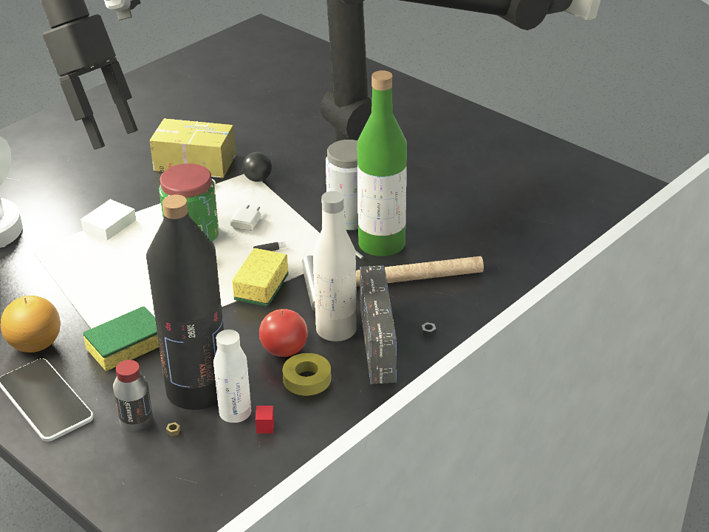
(1) How far away from the viewer does point (237, 75) sit? Use a full sentence.
Solution: The distance between the lens and point (237, 75) is 238 cm.
(2) Checking: how far is the bottle at (132, 397) from the plug at (271, 246)? Use a full sentence.
Solution: distance from the bottle at (132, 397) to the plug at (271, 246) is roughly 43 cm
(3) Which is more close to camera, the phone at (45, 400) or the plug at (271, 246)? Use a full sentence.
Solution: Of the phone at (45, 400) and the plug at (271, 246), nearest the camera position is the phone.
(4) I'm wondering how far the block at (264, 419) is from the phone at (45, 400). Use a full sentence.
Solution: As the crow flies, the phone at (45, 400) to the block at (264, 419) is 31 cm.
